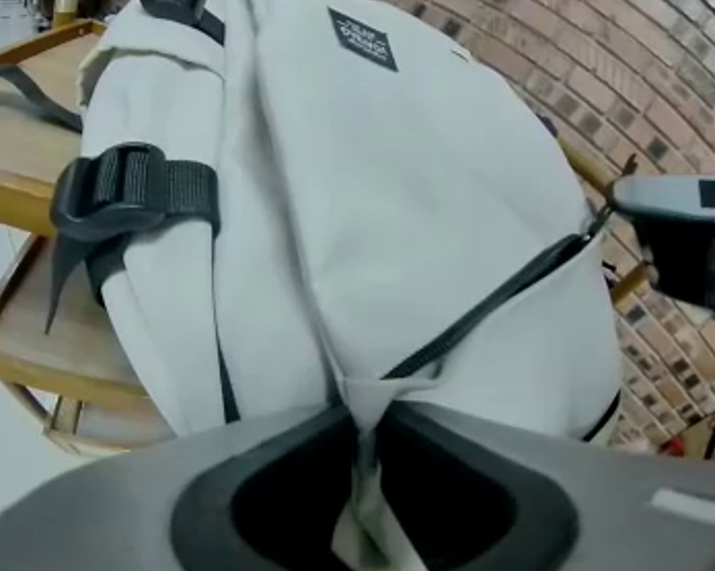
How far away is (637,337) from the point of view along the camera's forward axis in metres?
0.64

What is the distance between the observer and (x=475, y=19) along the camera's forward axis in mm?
536

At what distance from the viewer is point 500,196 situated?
6.30 inches

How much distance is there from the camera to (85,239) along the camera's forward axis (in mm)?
77

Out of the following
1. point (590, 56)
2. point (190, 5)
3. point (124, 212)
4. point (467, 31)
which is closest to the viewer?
point (124, 212)

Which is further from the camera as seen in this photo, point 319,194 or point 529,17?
point 529,17

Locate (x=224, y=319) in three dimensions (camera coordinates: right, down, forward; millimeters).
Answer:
(-40, 11, 90)

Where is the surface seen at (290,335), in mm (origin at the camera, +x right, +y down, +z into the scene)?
(-24, 18, 109)

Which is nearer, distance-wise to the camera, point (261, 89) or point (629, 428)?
point (261, 89)

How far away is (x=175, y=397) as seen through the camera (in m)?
0.09

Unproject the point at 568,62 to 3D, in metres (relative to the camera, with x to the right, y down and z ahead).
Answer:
(0.450, -0.469, 0.484)

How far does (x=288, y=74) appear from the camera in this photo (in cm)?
11.5

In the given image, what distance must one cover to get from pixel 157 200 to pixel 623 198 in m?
0.27

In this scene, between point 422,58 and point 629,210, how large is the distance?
18.2cm

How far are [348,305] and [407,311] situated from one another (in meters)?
0.02

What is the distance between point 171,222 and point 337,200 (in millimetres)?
59

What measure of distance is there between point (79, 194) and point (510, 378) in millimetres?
182

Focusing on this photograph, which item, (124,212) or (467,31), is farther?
(467,31)

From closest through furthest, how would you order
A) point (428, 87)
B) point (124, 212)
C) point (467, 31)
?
point (124, 212) < point (428, 87) < point (467, 31)

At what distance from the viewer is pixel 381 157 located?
128 millimetres

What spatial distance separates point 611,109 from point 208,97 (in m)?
0.76

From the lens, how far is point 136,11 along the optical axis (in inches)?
4.02

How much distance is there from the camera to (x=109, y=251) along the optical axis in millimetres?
87
